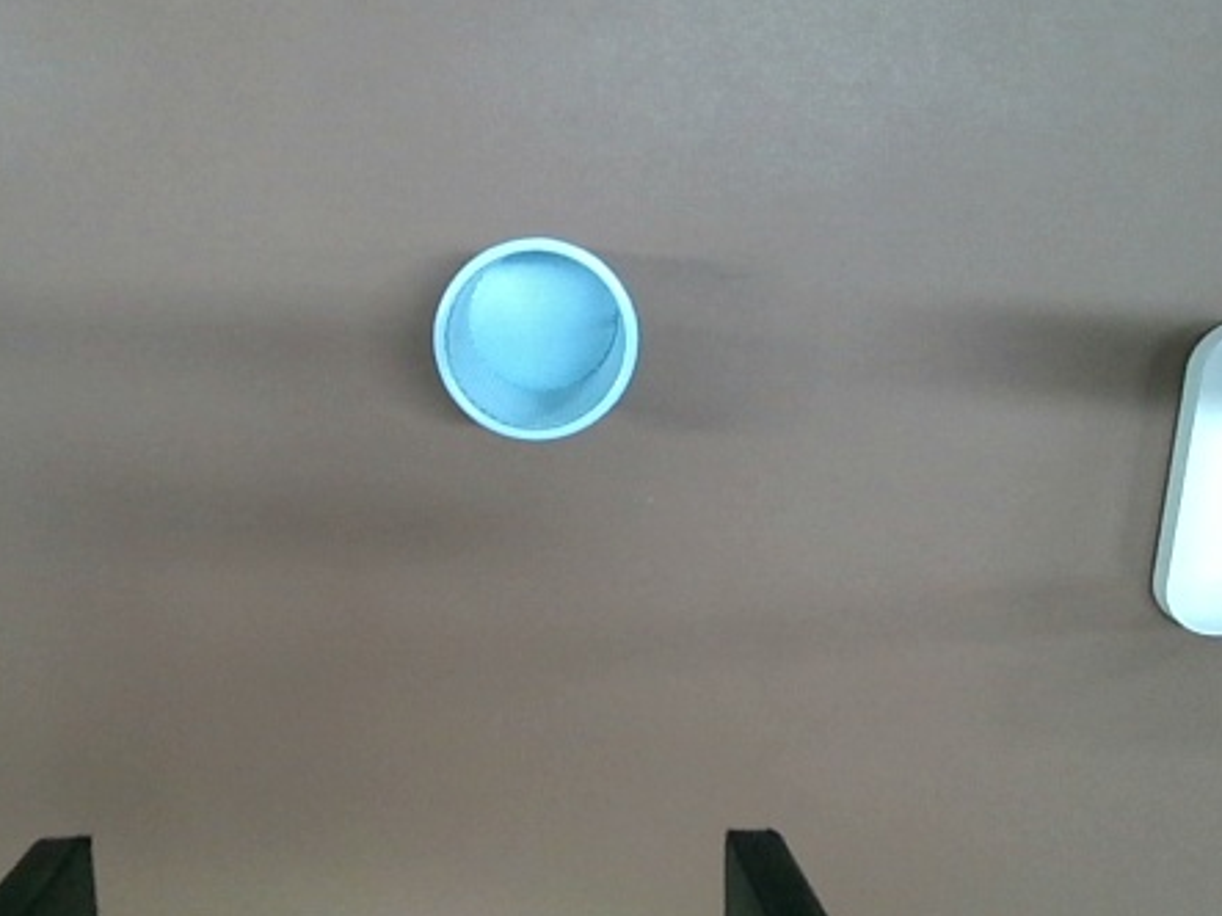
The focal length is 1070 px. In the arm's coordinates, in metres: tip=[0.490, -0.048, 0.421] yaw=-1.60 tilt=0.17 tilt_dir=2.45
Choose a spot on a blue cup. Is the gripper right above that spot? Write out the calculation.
Blue cup: pixel (539, 337)
Where the gripper would land: (539, 378)
Gap right in the picture ≈ 0.000 m
Gap up in the picture ≈ 0.021 m
Picture right, in the arm's axes = (cos(yaw), sin(yaw)) = (cos(-1.60), sin(-1.60)) = (-0.029, -1.000)
Picture up, in the arm's axes = (-sin(yaw), cos(yaw)) = (1.000, -0.029)
Move = gap right · picture right + gap up · picture up = 0.000 · (-0.029, -1.000) + 0.021 · (1.000, -0.029) = (0.021, -0.001) m
New position = tip + move = (0.490, -0.048) + (0.021, -0.001) = (0.511, -0.049) m
Length of the move = √(0.021² + (-0.001)²) = 0.021 m
Lined up (within 0.02 m)? 0.021 ≥ 0.02, so no
